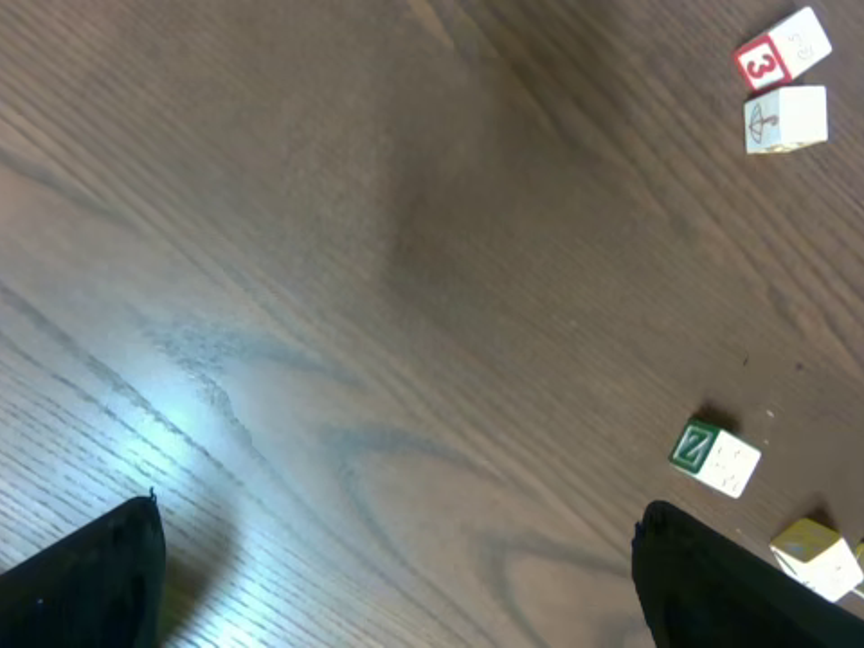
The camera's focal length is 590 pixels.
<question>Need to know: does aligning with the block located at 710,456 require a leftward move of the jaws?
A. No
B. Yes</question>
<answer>A</answer>
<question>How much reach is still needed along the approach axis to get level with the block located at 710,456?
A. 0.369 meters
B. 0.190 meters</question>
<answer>B</answer>
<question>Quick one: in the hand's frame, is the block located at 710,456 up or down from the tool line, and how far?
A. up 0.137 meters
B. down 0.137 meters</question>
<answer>B</answer>
